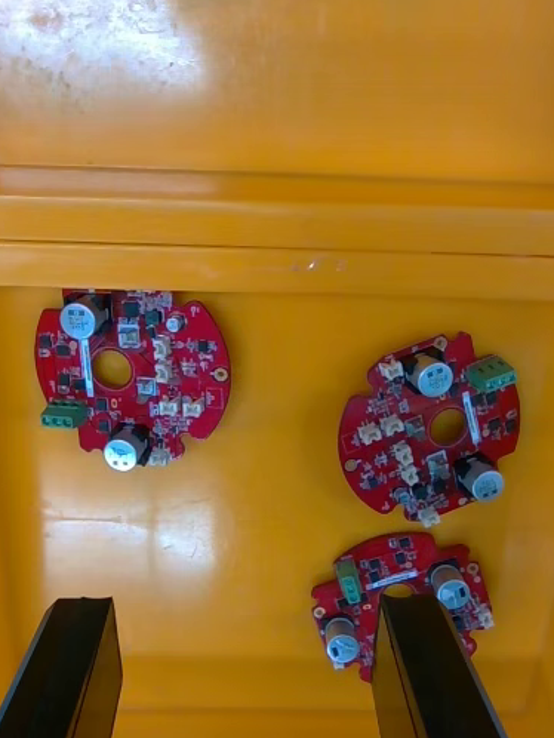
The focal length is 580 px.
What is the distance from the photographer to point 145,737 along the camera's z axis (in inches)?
13.40

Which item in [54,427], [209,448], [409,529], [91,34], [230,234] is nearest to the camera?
[230,234]

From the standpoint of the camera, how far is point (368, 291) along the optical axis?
0.640 feet

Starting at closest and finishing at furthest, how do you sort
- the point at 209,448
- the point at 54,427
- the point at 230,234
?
the point at 230,234 < the point at 54,427 < the point at 209,448

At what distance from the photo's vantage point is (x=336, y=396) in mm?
279

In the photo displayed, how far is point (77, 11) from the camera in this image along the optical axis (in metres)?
0.21

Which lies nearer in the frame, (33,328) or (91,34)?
(91,34)

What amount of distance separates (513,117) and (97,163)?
0.17 metres

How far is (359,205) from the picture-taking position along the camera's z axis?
0.18 m

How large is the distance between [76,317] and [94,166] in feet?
0.21

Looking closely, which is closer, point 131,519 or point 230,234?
point 230,234

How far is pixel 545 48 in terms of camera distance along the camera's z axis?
22.8cm

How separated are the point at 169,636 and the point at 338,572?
104 millimetres

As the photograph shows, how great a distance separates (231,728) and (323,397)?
0.696 feet

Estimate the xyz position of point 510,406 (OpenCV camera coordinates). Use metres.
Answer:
(0.111, 0.018, 0.284)

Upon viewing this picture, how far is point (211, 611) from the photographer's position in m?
0.32

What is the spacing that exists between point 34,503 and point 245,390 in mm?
125

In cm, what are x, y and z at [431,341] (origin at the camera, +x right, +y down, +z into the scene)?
(7.0, -1.3, 26.6)

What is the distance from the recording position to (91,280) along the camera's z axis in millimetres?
189

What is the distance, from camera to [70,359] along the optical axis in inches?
10.23

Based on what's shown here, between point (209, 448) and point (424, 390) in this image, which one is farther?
point (209, 448)

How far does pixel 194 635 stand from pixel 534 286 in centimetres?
25.7

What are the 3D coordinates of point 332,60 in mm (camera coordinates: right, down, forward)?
(22, -122, 225)
